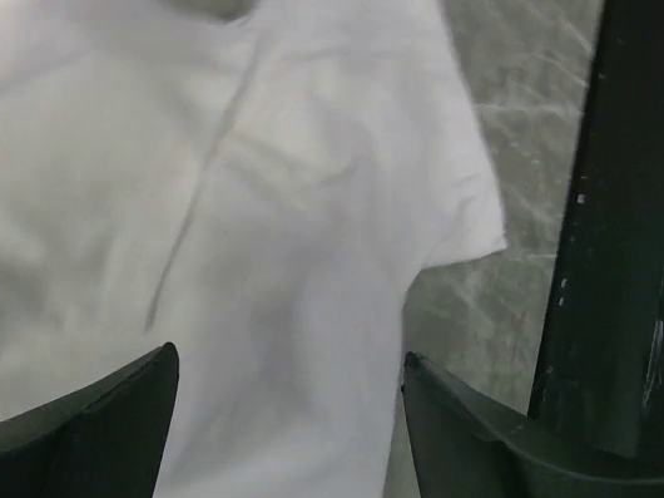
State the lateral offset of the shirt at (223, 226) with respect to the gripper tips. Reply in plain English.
My estimate is 1.6 in left.
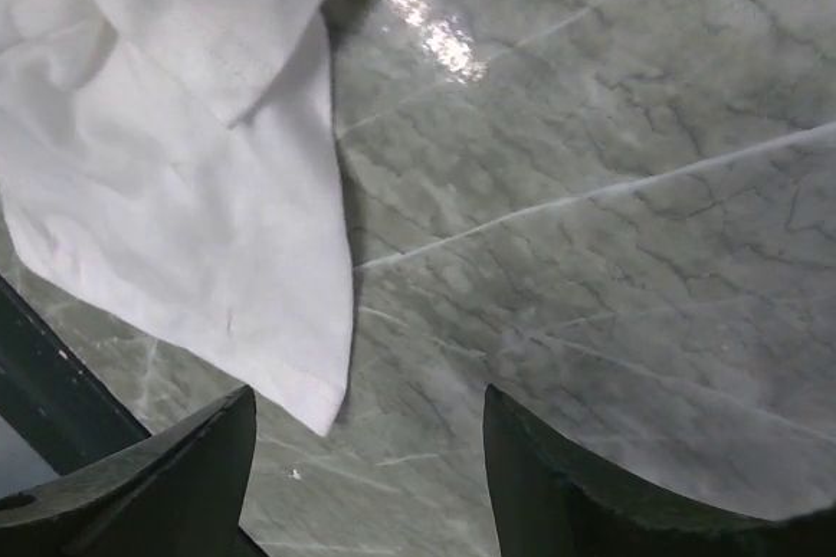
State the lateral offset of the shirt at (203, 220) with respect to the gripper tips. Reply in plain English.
My estimate is 2.4 in left.
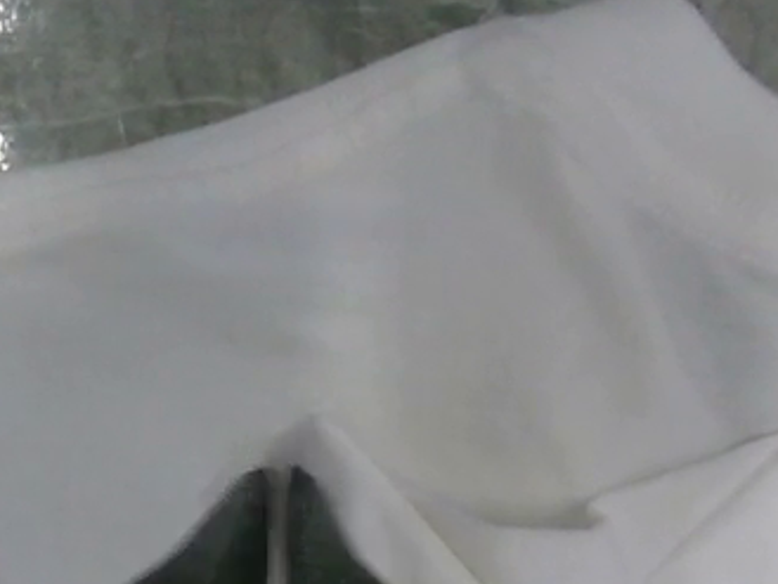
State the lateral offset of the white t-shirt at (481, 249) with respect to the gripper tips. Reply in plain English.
My estimate is 1.4 in right.
